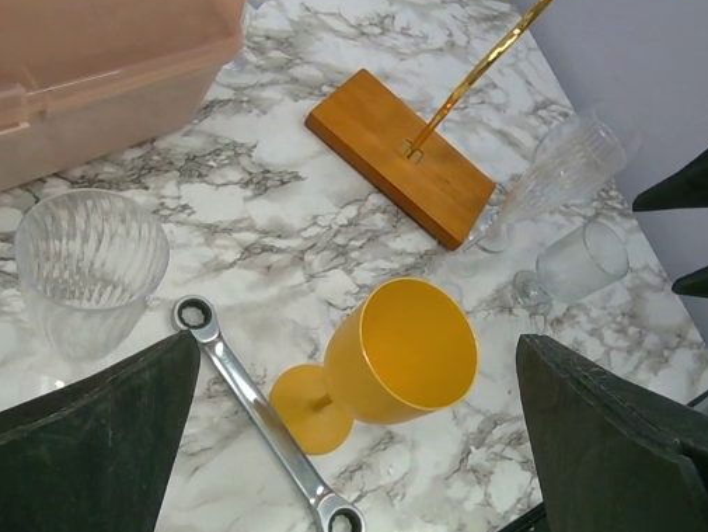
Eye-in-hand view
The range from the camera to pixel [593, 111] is 48.4 cm.
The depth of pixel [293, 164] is 55.8 cm.
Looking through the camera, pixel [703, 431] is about 7.6 cm away.
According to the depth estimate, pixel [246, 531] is 38.8 cm from the camera.
